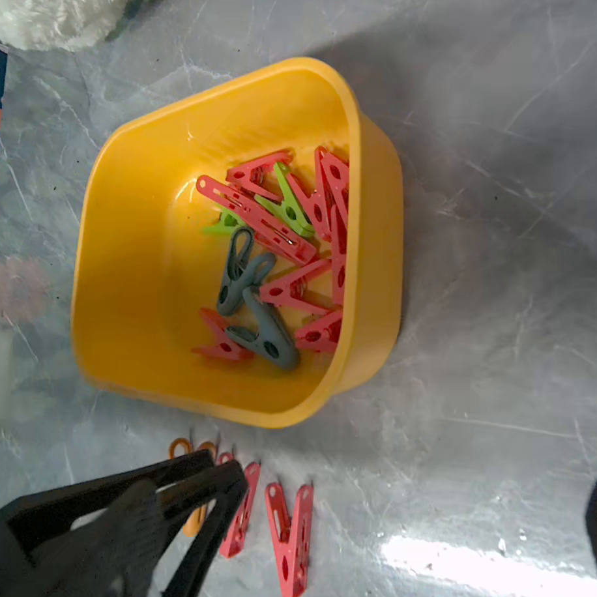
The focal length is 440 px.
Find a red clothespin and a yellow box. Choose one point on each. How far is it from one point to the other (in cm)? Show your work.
Red clothespin: at (290, 533), depth ~ 25.9 cm
Yellow box: at (146, 261), depth ~ 33.5 cm
Offset in the image plane ~ 19.3 cm
Depth offset = 33.5 - 25.9 = 7.6 cm
Straight-line distance = sqrt(offset in the image plane**2 + depth offset**2) = sqrt(19.3**2 + 7.6**2) = 20.7 cm
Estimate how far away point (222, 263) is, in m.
0.320
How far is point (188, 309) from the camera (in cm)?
33.6
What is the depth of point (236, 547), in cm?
28.1
